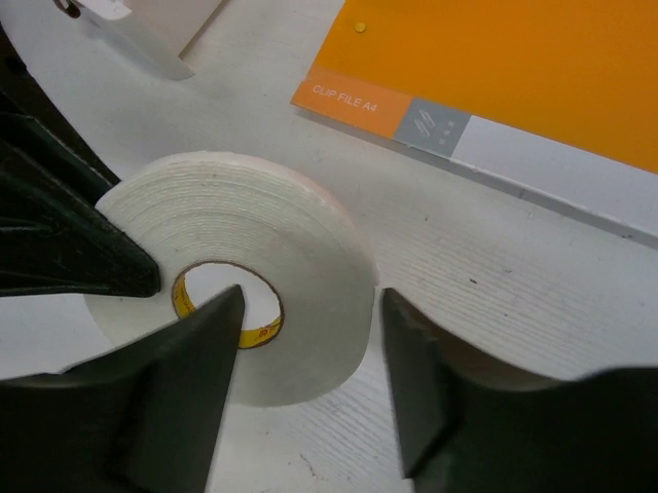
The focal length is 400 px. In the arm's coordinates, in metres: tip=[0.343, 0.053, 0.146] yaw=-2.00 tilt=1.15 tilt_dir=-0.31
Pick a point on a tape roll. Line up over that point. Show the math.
Tape roll: at (258, 216)
Where the gripper would land: (312, 297)
Error right in the picture ≈ -0.006 m
Error up in the picture ≈ 0.020 m
Picture right, in the arm's axes = (cos(yaw), sin(yaw)) = (cos(-2.00), sin(-2.00)) = (-0.416, -0.909)
Picture up, in the arm's axes = (-sin(yaw), cos(yaw)) = (0.909, -0.416)
Move = error right × picture right + error up × picture up = -0.006 × (-0.416, -0.909) + 0.020 × (0.909, -0.416) = (0.021, -0.003) m
Goal = tip + move = (0.343, 0.053) + (0.021, -0.003) = (0.364, 0.050) m
Distance to move = √(0.021² + (-0.003)²) = 0.021 m
Already lined up (within 0.02 m)? 0.021 ≥ 0.02, so no
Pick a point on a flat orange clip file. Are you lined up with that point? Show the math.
Flat orange clip file: at (514, 62)
Where the gripper would land: (312, 297)
Error right in the picture ≈ 0.105 m
Error up in the picture ≈ 0.168 m
Picture right, in the arm's axes = (cos(yaw), sin(yaw)) = (cos(-2.00), sin(-2.00)) = (-0.416, -0.909)
Picture up, in the arm's axes = (-sin(yaw), cos(yaw)) = (0.909, -0.416)
Move = error right × picture right + error up × picture up = 0.105 × (-0.416, -0.909) + 0.168 × (0.909, -0.416) = (0.109, -0.165) m
Goal = tip + move = (0.343, 0.053) + (0.109, -0.165) = (0.452, -0.112) m
Distance to move = √(0.109² + (-0.165)²) = 0.198 m
Lined up (within 0.02 m)? 0.198 ≥ 0.02, so no
